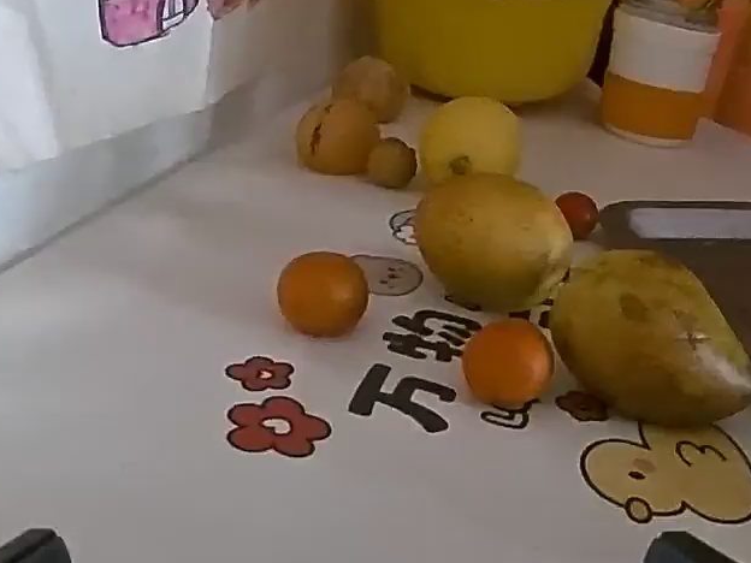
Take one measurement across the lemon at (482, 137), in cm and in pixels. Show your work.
True size ≈ 5.4 cm
Opposite edges: (419, 146), (520, 132)
Size in pixels = √((520 − 419)² + (146 − 132)²) = 102 px
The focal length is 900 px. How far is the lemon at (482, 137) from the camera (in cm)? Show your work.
Distance from the camera = focal length × true size / size in pixels = 900 × 5.4 / 102 = 47.6 cm
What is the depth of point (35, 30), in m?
0.307
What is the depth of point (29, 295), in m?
0.314
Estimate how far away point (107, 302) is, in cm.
31.9
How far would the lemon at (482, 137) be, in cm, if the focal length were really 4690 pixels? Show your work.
Distance from the camera = focal length × true size / size in pixels = 4690 × 5.4 / 102 = 248.3 cm
